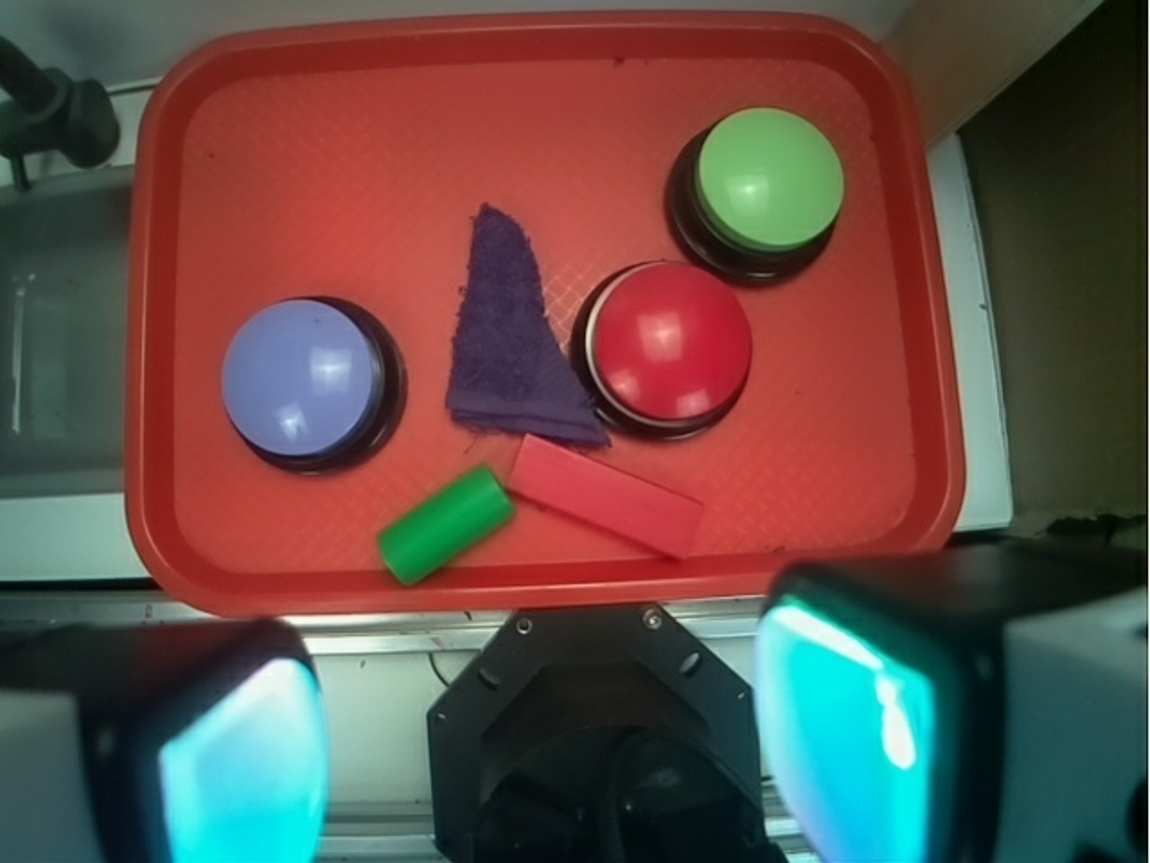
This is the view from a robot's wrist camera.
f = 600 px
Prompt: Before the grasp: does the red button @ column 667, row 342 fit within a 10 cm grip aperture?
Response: Yes

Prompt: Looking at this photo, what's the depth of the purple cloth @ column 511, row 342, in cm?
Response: Roughly 28.8 cm

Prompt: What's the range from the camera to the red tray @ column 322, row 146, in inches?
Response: Roughly 12.3 in

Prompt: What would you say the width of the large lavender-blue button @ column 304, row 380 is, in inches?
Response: Roughly 2.7 in

